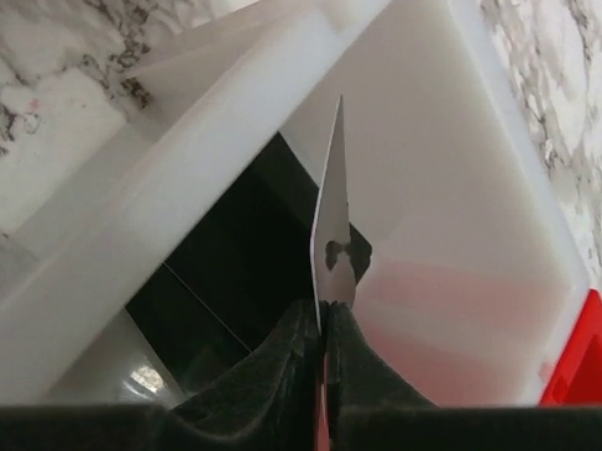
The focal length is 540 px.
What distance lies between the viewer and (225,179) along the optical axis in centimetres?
7.7

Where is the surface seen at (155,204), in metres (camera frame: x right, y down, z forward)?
(-0.019, -0.003, 0.071)

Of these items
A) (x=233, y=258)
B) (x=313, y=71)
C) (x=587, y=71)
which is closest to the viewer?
(x=313, y=71)

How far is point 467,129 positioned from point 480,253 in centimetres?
5.0

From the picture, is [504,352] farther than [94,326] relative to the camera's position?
Yes

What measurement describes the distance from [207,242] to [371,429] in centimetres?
13.2

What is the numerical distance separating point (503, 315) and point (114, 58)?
0.426ft

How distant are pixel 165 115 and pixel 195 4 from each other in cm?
3.5

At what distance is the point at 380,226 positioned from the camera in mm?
184

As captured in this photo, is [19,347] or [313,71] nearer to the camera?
[19,347]

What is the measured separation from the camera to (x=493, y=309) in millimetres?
158

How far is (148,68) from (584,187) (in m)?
0.279

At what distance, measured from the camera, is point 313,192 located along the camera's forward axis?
18.2 centimetres

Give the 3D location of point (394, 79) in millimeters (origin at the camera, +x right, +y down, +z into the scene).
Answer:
(22, -34, 126)

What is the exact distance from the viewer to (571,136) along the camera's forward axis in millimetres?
304

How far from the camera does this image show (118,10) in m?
0.144

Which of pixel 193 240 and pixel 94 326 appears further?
pixel 193 240

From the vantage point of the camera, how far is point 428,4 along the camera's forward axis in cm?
10.5

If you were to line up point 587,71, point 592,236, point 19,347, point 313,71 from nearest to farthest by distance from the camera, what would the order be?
point 19,347
point 313,71
point 587,71
point 592,236

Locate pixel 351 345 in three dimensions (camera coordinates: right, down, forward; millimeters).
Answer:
(10, 23, 104)

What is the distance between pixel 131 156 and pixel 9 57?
3.4 cm

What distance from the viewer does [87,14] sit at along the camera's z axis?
140mm

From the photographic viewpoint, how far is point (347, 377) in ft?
0.288
